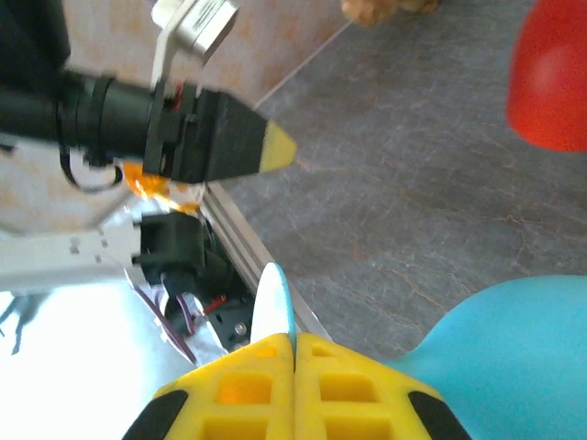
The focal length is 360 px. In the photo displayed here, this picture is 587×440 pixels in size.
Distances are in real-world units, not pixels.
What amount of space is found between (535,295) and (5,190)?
72.7 centimetres

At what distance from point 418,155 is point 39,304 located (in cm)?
72.2

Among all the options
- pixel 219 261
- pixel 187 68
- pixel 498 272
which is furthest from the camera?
pixel 187 68

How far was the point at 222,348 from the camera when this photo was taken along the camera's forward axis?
467mm

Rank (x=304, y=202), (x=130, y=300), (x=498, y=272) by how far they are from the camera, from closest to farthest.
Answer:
(x=498, y=272), (x=304, y=202), (x=130, y=300)

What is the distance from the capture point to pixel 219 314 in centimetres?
48.6

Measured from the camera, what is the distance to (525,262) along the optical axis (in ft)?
1.21

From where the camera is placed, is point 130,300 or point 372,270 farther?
point 130,300

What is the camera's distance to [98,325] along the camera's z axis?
58.6cm

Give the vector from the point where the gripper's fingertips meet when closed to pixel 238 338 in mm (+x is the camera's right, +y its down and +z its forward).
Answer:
(-77, 122, 368)

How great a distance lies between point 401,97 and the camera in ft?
1.73

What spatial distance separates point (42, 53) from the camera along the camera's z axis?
0.639ft

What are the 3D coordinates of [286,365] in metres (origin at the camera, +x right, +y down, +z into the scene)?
(-0.002, 0.030, 0.073)

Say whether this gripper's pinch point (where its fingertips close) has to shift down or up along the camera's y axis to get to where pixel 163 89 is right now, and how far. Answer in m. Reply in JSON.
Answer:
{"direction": "up", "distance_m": 0.113}

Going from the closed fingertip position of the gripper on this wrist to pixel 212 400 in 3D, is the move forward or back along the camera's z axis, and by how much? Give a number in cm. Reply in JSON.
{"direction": "back", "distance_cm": 3.1}

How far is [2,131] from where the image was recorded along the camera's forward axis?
0.22 m

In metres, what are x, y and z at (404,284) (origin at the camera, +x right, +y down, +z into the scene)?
(0.122, 0.077, 0.409)

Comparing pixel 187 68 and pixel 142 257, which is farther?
pixel 187 68

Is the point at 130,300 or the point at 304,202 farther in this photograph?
the point at 130,300

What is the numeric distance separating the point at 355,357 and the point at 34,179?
0.70m

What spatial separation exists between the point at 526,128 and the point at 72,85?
29.5cm

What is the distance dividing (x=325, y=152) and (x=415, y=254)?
8.29 inches

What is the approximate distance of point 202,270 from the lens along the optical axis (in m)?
0.42

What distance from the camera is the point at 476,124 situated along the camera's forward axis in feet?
1.51

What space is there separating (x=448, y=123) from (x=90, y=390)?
2.116ft

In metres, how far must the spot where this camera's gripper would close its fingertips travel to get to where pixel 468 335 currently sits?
0.07

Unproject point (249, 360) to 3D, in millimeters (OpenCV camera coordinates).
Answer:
(-10, 30, 75)
